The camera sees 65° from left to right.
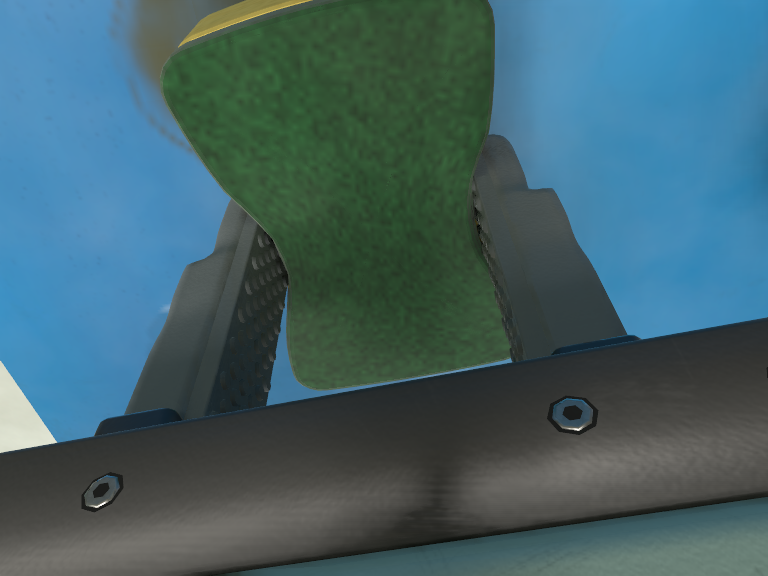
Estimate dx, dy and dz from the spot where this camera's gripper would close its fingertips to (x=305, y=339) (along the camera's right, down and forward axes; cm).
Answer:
(-1.7, 3.6, 0.3)

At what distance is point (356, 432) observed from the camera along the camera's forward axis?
2.51 inches

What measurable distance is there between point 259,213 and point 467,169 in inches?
1.78

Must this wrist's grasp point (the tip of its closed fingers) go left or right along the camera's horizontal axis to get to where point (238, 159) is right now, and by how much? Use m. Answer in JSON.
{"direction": "left", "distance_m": 0.027}

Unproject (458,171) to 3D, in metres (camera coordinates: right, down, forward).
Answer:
(0.015, -0.024, 0.124)

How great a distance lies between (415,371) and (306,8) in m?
0.094

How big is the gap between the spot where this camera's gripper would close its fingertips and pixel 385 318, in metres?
0.030

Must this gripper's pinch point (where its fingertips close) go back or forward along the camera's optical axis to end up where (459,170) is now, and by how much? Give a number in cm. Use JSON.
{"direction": "back", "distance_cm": 2.7}

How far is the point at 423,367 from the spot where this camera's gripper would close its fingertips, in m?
0.047

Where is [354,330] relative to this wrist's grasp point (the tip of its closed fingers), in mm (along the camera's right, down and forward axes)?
(-5, 33, 2)

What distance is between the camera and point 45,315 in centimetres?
23.4

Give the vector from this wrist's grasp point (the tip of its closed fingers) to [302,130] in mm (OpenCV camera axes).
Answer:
(-14, -9, -31)

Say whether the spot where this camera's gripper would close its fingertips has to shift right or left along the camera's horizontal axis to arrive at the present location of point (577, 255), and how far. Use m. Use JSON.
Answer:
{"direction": "right", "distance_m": 0.034}

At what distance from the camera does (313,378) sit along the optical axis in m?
0.163

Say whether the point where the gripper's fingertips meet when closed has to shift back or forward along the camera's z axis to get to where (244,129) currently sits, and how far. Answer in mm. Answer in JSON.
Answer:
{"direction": "back", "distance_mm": 32}

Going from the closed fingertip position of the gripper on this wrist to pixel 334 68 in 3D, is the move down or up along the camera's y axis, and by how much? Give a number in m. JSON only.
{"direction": "up", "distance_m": 0.018}

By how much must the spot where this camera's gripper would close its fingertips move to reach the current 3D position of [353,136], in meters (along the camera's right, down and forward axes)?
(-0.004, -0.008, -0.030)

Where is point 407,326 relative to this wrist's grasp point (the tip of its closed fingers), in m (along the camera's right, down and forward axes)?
(0.009, 0.032, 0.002)

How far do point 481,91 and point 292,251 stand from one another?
0.053 metres

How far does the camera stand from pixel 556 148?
7.64 inches
